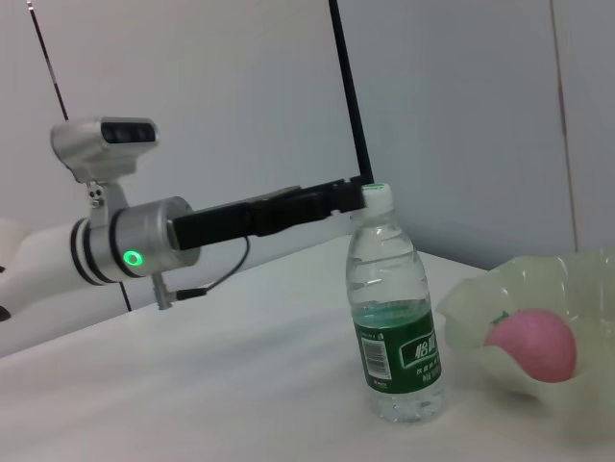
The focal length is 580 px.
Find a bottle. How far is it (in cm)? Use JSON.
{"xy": [394, 312], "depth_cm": 40.7}
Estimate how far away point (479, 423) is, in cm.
42.0
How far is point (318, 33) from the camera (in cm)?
87.6
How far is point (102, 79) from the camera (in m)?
0.75
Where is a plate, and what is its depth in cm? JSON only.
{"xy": [538, 290], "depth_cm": 53.0}
